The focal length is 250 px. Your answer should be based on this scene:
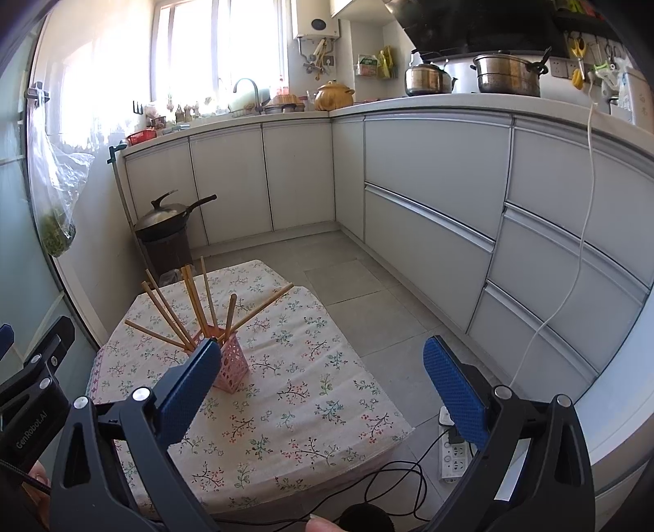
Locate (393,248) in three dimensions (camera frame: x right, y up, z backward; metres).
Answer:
(0.299, 0.095, -1.039)

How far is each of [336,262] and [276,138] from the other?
0.759 m

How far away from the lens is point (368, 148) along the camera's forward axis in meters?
1.012

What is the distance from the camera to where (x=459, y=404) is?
7.5cm

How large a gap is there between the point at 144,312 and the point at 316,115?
126.8cm

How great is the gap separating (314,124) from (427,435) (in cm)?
149.2

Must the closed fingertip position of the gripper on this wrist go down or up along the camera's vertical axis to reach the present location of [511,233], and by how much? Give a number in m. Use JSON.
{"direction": "up", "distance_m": 0.127}

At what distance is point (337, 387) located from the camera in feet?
1.331

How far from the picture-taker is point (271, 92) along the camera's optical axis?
1.535 m

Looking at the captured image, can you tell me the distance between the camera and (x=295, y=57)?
1391 millimetres

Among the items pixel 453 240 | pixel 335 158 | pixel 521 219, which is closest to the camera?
pixel 521 219

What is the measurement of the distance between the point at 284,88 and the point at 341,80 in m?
0.434

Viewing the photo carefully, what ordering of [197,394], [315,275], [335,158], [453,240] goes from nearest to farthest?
[197,394], [453,240], [315,275], [335,158]

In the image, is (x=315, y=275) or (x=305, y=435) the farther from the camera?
(x=315, y=275)

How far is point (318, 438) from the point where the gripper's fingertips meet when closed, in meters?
0.292

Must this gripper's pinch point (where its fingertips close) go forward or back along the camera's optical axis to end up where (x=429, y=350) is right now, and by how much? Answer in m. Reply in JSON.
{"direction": "back", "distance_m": 0.023}

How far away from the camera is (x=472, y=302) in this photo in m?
0.655

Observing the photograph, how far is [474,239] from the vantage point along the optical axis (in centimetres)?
60.3

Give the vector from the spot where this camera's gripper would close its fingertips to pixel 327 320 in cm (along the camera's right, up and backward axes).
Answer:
(0.9, -7.5, -43.0)

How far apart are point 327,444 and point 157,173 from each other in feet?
4.639

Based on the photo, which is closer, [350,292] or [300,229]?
[350,292]

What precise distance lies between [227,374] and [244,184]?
3.798 ft

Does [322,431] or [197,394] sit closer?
[197,394]

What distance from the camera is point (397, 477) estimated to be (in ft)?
1.410

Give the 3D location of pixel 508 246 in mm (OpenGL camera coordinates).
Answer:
(456, 58, -494)

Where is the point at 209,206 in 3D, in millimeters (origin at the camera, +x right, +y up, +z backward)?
(-639, 360, -1284)

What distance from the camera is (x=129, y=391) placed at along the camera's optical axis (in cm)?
36.6
